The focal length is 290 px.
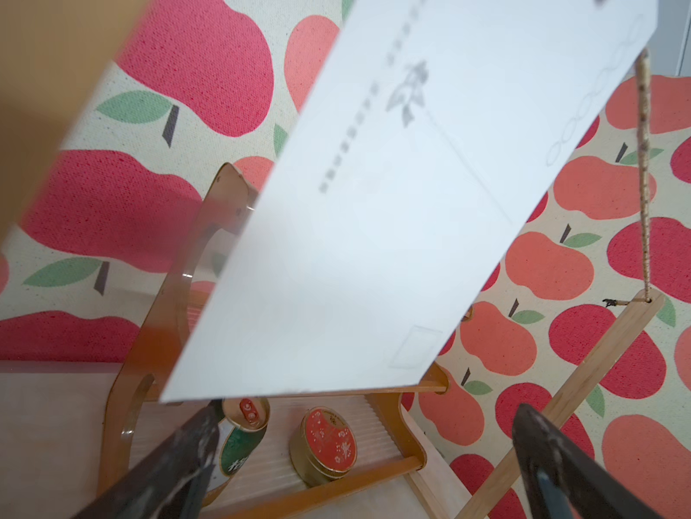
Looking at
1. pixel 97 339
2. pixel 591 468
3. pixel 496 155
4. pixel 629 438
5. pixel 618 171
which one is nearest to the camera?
pixel 591 468

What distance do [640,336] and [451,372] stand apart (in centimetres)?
39.1

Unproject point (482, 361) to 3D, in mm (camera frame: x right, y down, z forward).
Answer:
(343, 238, 708)

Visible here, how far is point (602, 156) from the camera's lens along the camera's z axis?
25.26 inches

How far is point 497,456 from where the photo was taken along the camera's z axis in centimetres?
64.0

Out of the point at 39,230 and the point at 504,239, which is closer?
the point at 504,239

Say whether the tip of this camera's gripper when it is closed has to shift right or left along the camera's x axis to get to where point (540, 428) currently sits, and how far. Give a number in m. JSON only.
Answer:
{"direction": "right", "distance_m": 0.049}

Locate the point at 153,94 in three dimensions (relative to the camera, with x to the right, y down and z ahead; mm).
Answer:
(-214, -172, 333)

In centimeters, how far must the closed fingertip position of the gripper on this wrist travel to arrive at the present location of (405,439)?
57.4

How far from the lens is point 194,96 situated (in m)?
0.354

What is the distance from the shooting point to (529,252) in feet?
2.286

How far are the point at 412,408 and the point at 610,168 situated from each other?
0.738 m

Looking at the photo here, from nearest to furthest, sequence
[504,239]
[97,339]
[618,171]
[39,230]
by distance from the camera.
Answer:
1. [504,239]
2. [39,230]
3. [97,339]
4. [618,171]

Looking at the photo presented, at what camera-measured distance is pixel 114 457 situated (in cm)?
28.4

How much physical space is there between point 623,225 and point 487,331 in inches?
14.21

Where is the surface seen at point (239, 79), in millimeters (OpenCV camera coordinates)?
(-133, -213, 372)

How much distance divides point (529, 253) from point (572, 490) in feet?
2.464

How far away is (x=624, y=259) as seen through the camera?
0.571m

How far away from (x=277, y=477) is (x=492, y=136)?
454 millimetres

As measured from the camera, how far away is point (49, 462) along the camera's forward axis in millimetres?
292

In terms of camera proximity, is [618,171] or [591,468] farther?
[618,171]

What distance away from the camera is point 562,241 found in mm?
656

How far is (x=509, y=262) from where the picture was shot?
0.722 m

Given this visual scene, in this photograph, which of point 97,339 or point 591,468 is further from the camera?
point 97,339

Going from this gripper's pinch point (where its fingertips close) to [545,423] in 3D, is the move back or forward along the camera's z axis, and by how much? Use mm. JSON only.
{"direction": "back", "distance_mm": 17}

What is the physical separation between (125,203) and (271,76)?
0.771ft

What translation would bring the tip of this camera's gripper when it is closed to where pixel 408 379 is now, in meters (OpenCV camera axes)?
(0.028, 0.010, 0.056)
